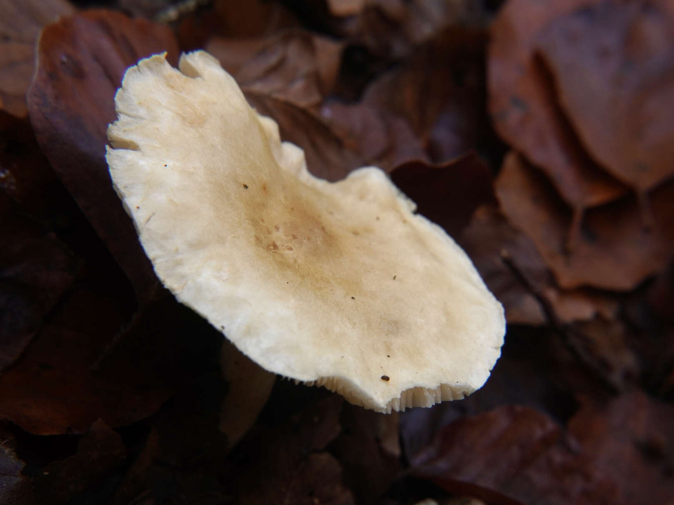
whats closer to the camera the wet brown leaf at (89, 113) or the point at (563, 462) The nearer one is the wet brown leaf at (89, 113).
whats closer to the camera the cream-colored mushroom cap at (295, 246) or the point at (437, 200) The nearer one is the cream-colored mushroom cap at (295, 246).
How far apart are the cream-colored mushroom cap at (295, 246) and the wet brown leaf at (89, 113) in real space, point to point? Somewhere around 0.047 m.
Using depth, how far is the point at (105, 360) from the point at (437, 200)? 0.088 m
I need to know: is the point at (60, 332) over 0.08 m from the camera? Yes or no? Yes.
